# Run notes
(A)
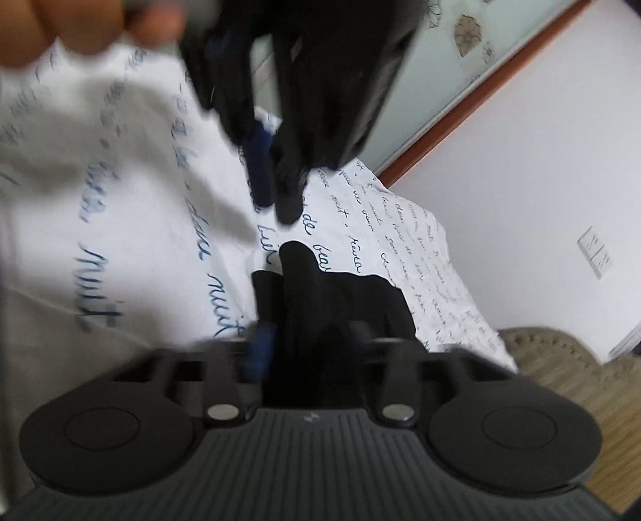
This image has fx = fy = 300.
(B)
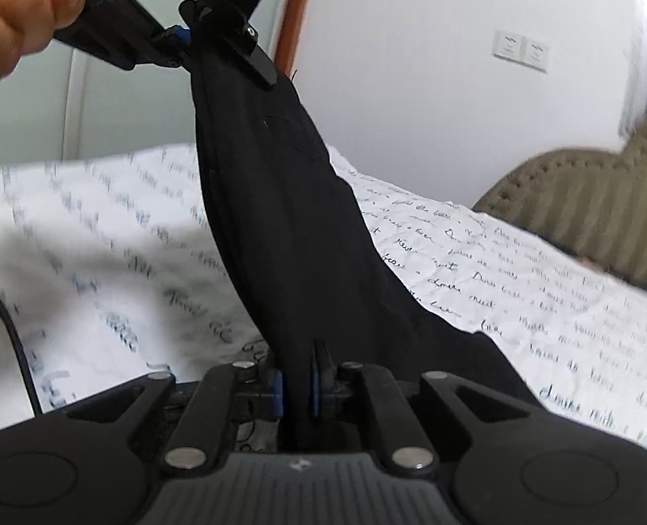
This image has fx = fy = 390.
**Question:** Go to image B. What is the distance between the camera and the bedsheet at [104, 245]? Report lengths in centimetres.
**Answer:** 33.2 centimetres

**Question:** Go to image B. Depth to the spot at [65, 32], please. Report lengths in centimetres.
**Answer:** 14.1 centimetres

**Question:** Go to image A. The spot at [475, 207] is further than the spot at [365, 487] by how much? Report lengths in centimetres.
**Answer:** 97.7 centimetres

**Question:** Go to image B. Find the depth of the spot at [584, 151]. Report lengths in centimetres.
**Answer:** 90.6 centimetres

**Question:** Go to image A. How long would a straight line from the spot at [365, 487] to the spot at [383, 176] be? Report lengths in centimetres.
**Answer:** 127.0 centimetres

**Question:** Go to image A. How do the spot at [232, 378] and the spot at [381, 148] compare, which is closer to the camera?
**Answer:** the spot at [232, 378]

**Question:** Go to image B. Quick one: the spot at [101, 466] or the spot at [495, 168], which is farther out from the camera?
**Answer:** the spot at [495, 168]

